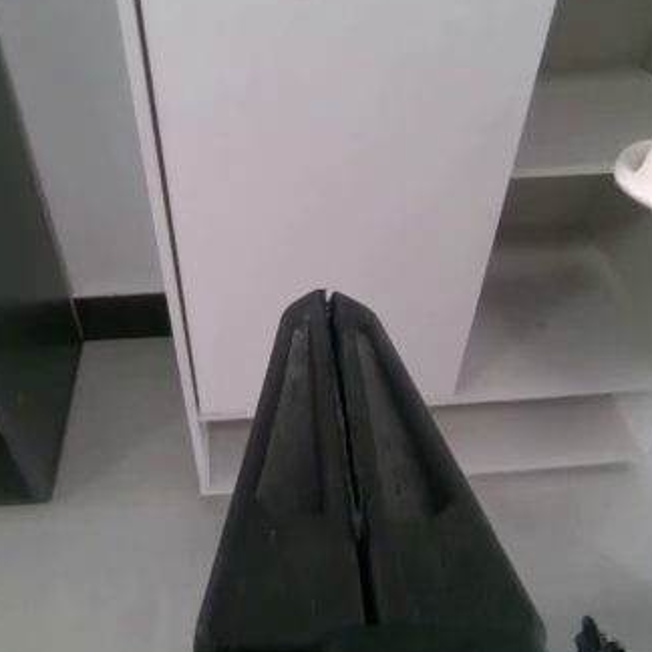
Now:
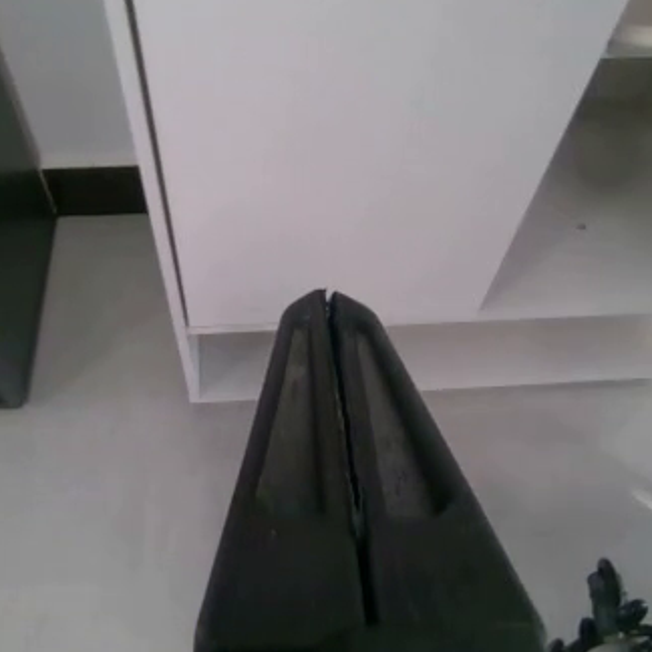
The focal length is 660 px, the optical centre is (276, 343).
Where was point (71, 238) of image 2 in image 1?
[95, 359]
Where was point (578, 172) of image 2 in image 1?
[530, 285]
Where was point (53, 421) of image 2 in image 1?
[74, 516]
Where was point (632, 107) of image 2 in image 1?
[576, 230]
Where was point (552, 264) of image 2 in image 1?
[517, 355]
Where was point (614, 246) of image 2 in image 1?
[570, 339]
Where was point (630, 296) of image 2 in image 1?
[588, 379]
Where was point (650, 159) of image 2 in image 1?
[595, 270]
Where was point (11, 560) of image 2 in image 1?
[29, 645]
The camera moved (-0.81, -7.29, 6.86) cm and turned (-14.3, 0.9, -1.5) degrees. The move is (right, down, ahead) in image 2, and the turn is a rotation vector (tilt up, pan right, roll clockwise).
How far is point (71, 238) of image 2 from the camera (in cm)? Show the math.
In image 1: (95, 359)
Lens distortion: small
With the camera's turn undone = (95, 359) rotated by (14.3, -0.9, 1.5) degrees = (81, 186)
Disparity in y = 186 - 238 = -52 px
Pixels from centre = 186 - 343 = -157 px
Depth = (focal length · move down - pixels from centre · move ahead) / disparity = (660 · (-7.29) - (-157) · 6.86) / (-52) = (-4811.4 - (-1077.02)) / (-52) = -3734.38 / (-52) = 71.8 cm
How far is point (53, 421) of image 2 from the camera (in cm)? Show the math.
In image 1: (74, 516)
Lens distortion: small
With the camera's turn undone = (74, 516) rotated by (14.3, -0.9, 1.5) degrees = (67, 343)
Disparity in y = 343 - 421 = -78 px
Pixels from centre = 343 - 343 = 0 px
Depth = (focal length · move down - pixels from centre · move ahead) / disparity = (660 · (-7.29) - 0 · 6.86) / (-78) = (-4811.4 - 0) / (-78) = -4811.4 / (-78) = 61.7 cm
